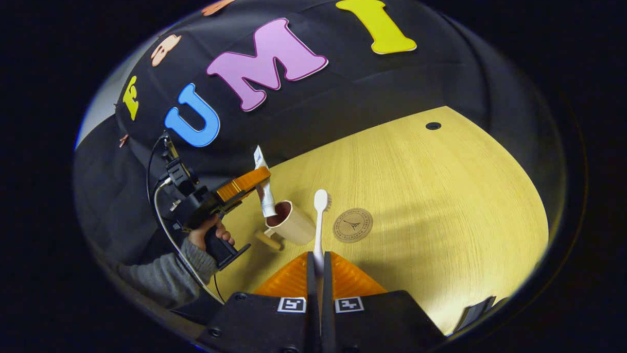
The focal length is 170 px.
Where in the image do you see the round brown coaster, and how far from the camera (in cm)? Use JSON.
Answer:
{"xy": [353, 225], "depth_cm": 32.4}

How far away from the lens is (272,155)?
782 mm

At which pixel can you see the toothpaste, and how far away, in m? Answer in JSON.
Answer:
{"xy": [264, 190], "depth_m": 0.303}

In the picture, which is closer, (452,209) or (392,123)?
(452,209)

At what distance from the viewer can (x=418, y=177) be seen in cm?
31.6

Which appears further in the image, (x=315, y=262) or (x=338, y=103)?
(x=338, y=103)

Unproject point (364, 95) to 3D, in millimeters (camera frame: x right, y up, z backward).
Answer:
(183, 333, -511)

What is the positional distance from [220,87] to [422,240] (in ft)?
2.622

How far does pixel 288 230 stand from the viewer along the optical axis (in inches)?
12.19

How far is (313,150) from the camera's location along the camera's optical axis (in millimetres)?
735

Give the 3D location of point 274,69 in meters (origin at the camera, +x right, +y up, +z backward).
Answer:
(-0.133, 0.420, -0.447)

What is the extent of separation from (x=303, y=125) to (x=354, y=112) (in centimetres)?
21.3

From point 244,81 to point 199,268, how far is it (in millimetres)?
645

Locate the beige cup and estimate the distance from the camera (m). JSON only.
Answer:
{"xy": [292, 225], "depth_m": 0.311}

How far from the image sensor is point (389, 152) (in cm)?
44.3

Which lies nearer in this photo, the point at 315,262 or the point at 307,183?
the point at 315,262

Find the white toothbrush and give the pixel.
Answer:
(320, 219)

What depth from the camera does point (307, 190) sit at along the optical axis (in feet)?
1.717

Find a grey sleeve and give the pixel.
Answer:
(167, 275)

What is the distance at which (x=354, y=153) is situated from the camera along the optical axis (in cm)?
54.1

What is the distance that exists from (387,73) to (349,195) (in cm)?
48.9

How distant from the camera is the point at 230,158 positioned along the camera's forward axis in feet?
2.606

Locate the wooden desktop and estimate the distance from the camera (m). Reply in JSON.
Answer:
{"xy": [445, 198], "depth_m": 0.235}
